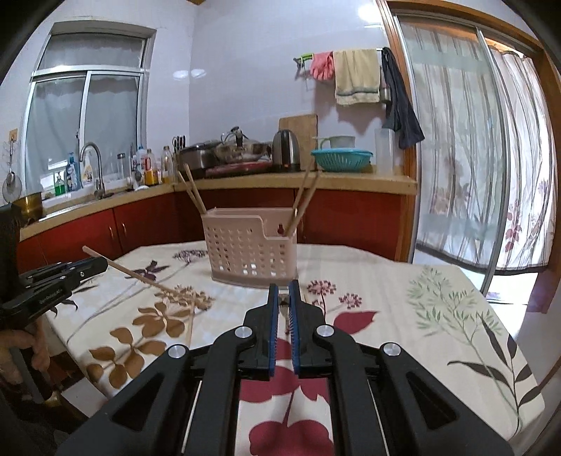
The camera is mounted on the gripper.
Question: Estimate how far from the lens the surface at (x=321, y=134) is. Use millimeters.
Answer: 1152 millimeters

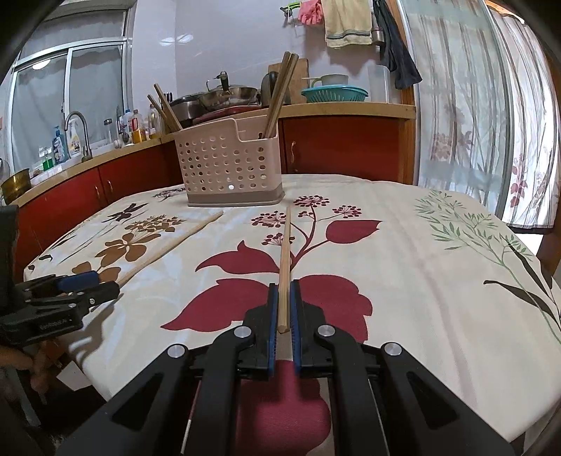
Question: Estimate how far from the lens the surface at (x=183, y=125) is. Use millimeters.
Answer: 1019 millimeters

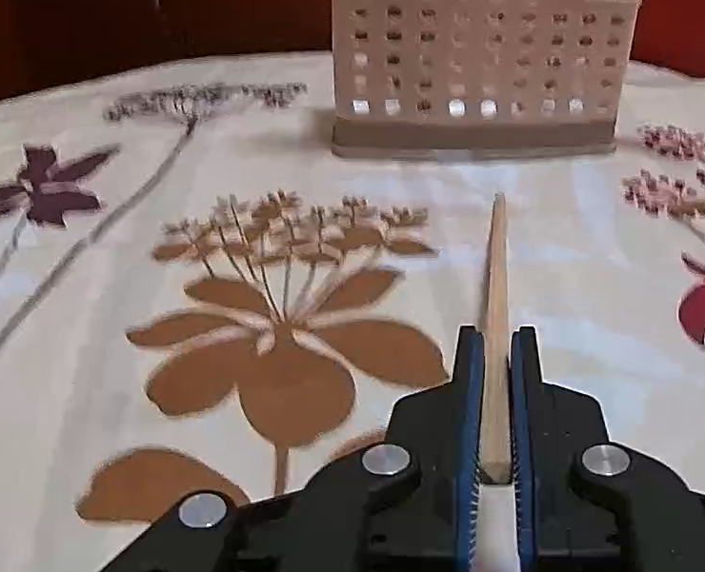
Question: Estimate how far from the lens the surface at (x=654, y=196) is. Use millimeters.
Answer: 301 millimeters

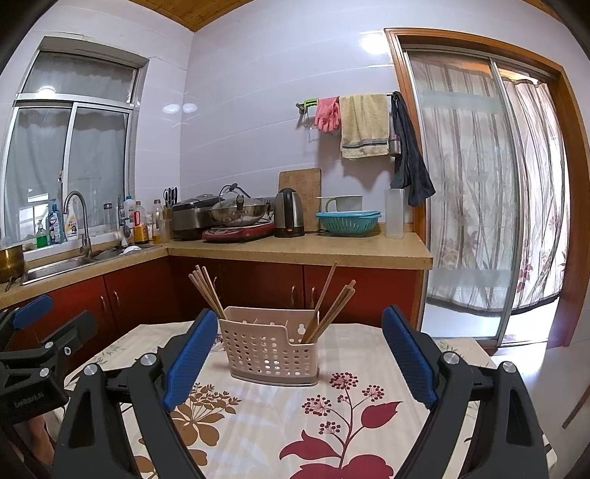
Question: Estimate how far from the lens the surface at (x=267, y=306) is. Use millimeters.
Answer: 846 millimeters

